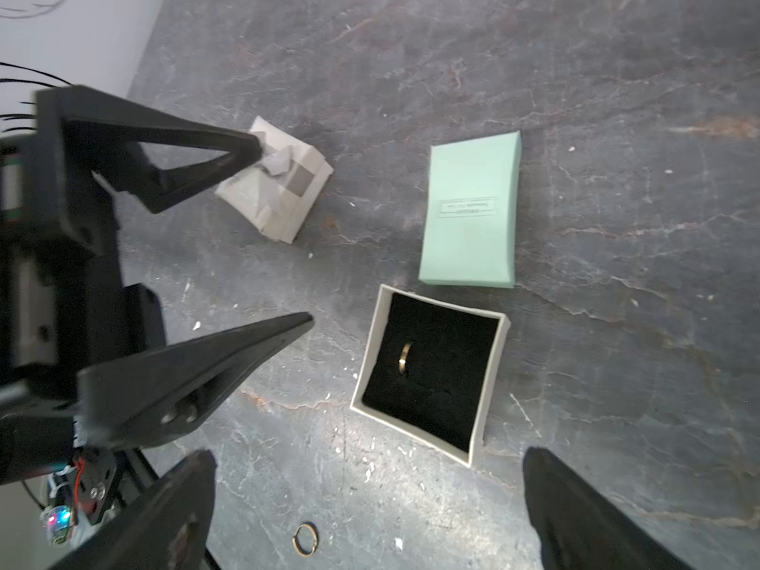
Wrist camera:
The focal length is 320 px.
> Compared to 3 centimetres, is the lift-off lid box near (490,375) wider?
Yes
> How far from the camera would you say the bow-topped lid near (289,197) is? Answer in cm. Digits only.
25.0
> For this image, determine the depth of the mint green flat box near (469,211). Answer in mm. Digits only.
181
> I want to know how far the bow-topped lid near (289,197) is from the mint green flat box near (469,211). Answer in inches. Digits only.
5.5
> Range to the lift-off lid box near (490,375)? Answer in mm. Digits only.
169
